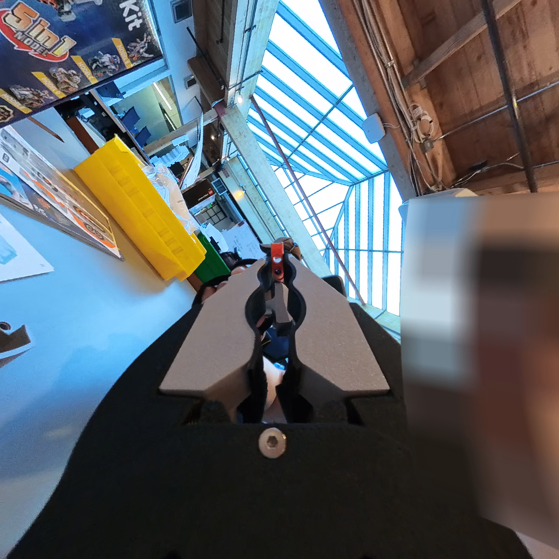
Between point (427,134) and point (354,406), the nearer to the camera turns out to be point (354,406).
Between point (163,41) and point (469,30), the nearer to the camera turns out to be point (469,30).
Between point (239,383) and point (3,401), the nearer to the camera turns out to be point (239,383).
The distance of point (468,48) from point (354,406) is about 314cm.
The distance between the lens and point (468,48) is 196cm.
Between point (239,383) and point (469,30), the distance is 277cm.
The real-world distance between point (163,41) and point (3,401) is approximately 719cm.
